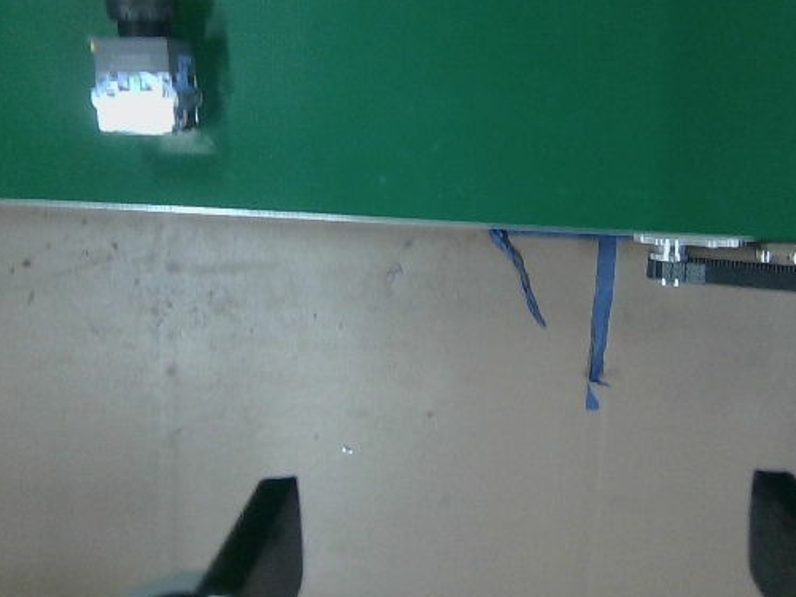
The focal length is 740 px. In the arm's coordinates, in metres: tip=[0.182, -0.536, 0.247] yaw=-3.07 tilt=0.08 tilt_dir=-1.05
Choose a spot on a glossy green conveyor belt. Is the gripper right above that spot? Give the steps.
Glossy green conveyor belt: at (532, 56)
Going straight down, the gripper lands at: (505, 308)
Offset right in the picture: about 0.014 m
Offset up in the picture: about 0.125 m
Picture right, in the arm's axes = (cos(yaw), sin(yaw)) = (cos(-3.07), sin(-3.07)) = (-0.997, -0.072)
Picture up, in the arm's axes = (-sin(yaw), cos(yaw)) = (0.072, -0.997)
Move = offset right * picture right + offset up * picture up = 0.014 * (-0.997, -0.072) + 0.125 * (0.072, -0.997) = (-0.005, -0.126) m
New position = tip + move = (0.182, -0.536) + (-0.005, -0.126) = (0.177, -0.662) m
Length of the move = sqrt((-0.005)^2 + (-0.126)^2) = 0.126 m
Lined up (within 0.02 m)? 0.126 >= 0.02, so no
